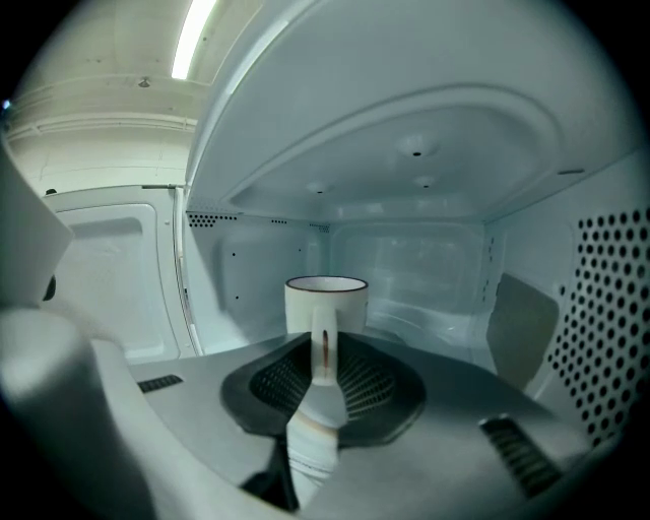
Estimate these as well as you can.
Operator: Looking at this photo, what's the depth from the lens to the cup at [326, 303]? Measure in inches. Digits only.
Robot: 4.4
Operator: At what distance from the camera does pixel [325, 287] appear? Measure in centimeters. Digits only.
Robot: 15.6
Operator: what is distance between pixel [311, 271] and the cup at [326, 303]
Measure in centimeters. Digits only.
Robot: 21.5
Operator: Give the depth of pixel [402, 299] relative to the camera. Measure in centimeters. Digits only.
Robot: 25.2
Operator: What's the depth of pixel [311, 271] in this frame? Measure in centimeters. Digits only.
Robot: 32.5
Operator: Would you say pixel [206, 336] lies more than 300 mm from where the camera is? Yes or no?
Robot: No
